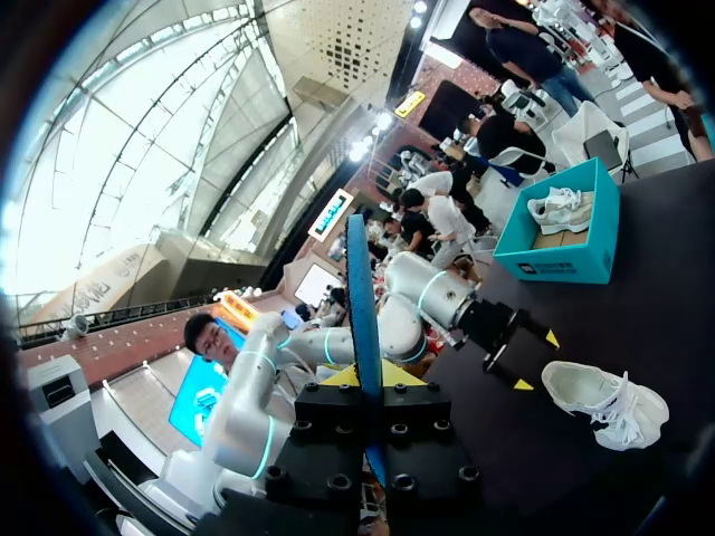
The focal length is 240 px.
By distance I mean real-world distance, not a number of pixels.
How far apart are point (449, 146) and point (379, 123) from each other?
251.2 cm

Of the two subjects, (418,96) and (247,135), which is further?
(418,96)

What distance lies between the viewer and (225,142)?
3.846 m

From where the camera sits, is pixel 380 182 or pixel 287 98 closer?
pixel 287 98

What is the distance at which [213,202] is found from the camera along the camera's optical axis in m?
4.595

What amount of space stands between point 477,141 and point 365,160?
5.430 m

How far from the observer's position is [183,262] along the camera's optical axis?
388.6 centimetres

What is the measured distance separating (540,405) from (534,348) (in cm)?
16.0

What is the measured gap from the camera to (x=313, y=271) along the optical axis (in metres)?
7.045

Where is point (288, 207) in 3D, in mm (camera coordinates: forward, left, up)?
(6426, 2508, 1997)

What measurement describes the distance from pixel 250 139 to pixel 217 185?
142.0 cm

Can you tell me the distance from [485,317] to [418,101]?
7.059m

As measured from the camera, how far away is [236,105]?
340.8 cm

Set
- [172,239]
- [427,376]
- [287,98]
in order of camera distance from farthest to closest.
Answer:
[287,98] > [172,239] > [427,376]

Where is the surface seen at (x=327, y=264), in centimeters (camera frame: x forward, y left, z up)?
(711.5, 140.8, 32.9)

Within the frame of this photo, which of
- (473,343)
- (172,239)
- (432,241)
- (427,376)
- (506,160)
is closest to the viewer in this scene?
(473,343)

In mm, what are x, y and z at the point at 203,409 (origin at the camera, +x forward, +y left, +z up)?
(1106, 1175, -930)

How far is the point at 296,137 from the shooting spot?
5.641 m

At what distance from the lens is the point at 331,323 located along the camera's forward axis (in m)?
3.310

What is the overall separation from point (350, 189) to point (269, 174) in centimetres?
249.2

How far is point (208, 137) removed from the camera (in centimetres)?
334.2

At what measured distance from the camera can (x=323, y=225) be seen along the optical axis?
7063 millimetres
